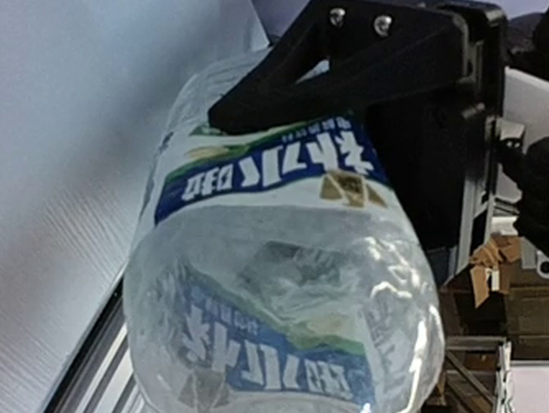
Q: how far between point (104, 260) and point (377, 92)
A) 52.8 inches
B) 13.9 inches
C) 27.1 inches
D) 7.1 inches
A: B
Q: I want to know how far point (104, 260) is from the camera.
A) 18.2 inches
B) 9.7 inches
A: A
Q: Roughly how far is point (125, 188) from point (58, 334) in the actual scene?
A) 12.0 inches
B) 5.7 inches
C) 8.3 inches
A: B
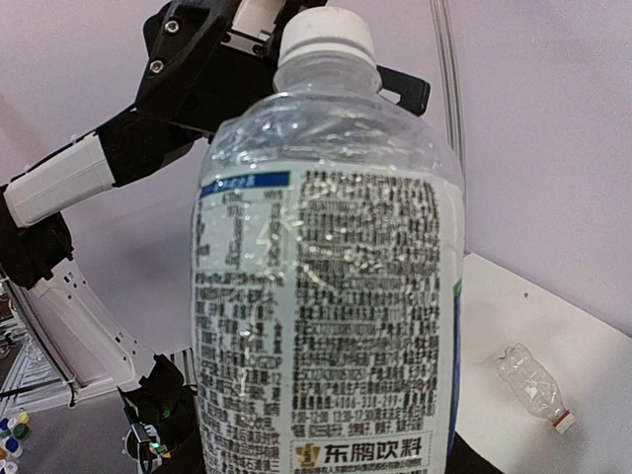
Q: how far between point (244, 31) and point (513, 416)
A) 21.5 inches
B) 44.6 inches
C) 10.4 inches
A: A
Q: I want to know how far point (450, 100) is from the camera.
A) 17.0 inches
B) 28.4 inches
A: B
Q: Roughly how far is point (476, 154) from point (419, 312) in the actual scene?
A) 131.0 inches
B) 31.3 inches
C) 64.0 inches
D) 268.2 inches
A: B
